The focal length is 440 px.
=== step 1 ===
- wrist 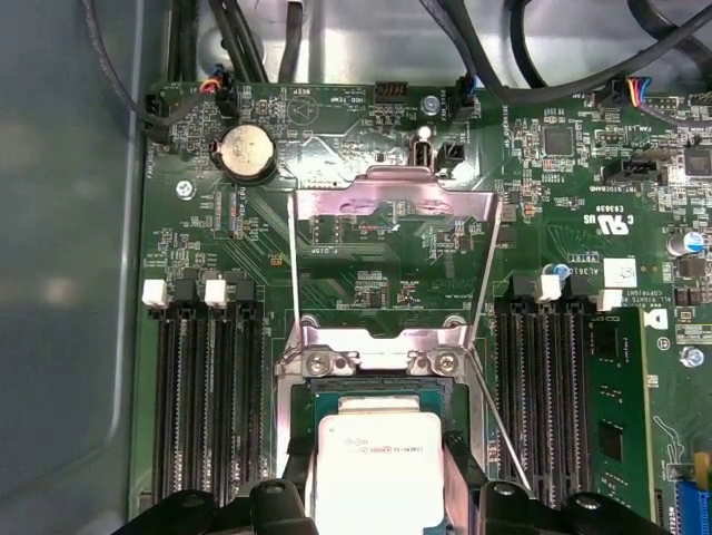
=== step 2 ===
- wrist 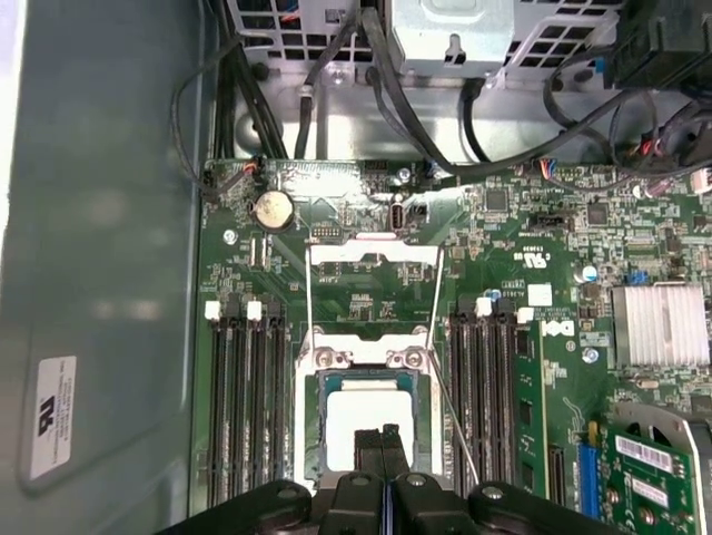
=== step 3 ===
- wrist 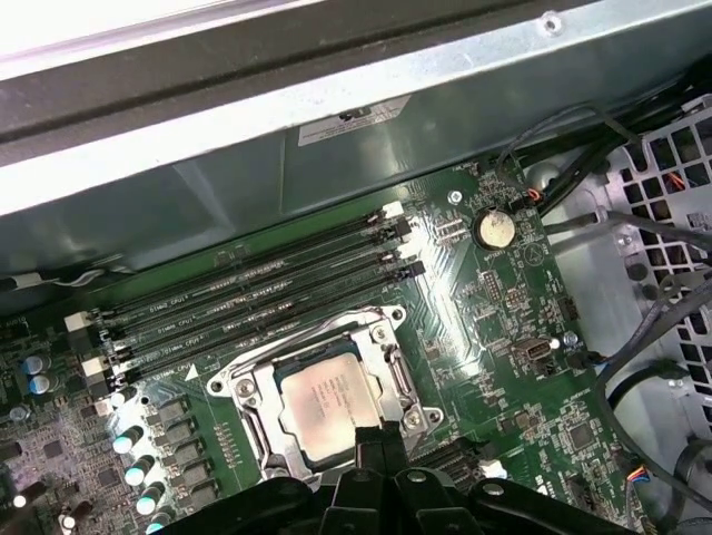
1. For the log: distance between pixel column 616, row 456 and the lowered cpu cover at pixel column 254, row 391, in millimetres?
About 201 mm.
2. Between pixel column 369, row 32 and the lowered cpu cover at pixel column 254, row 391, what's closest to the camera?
Pixel column 369, row 32.
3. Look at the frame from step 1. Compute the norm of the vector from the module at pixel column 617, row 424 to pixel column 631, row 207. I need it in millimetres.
About 85 mm.
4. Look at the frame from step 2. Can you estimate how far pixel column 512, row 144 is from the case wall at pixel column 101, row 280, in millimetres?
About 230 mm.
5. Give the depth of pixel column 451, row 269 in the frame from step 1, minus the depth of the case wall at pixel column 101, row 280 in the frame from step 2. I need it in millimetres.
26 mm.
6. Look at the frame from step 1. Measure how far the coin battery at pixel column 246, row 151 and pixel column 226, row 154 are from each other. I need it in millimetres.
About 8 mm.
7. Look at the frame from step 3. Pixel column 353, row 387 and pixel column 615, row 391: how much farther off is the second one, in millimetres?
About 40 mm.
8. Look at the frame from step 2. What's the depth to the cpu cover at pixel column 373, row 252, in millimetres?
About 240 mm.
